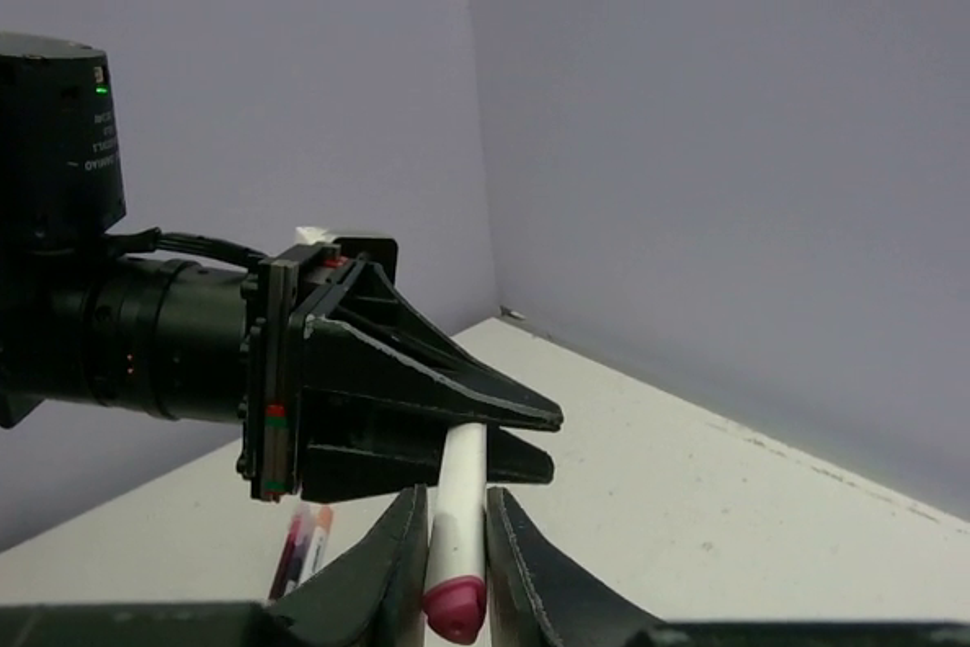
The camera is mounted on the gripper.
Measured at the fingertips, my distance to the pink highlighter at column 456, row 587 is 1.4 in.
